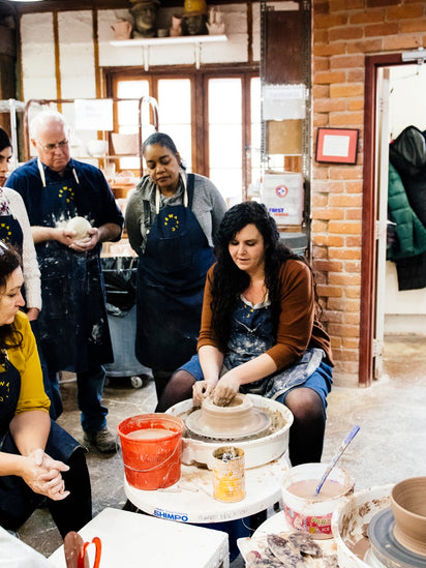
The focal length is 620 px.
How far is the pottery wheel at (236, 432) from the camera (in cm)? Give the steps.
Endpoints: (185, 424), (271, 423)
Physical size ≈ 29.8 cm
Apparent size = √((271 - 185)² + (424 - 423)²) = 86 px
Depth = focal length × physical size / apparent size = 620 × 29.8 / 86 = 214.8 cm
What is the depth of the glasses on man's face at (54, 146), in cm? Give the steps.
Endpoints: (42, 145), (68, 146)
Physical size ≈ 14.1 cm
Apparent size = √((68 - 42)² + (146 - 145)²) = 26 px
Depth = focal length × physical size / apparent size = 620 × 14.1 / 26 = 336.2 cm
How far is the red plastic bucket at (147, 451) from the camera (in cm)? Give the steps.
Endpoints: (151, 413), (151, 490)
Physical size ≈ 23.0 cm
Apparent size = 490 - 413 = 77 px
Depth = focal length × physical size / apparent size = 620 × 23.0 / 77 = 185.2 cm
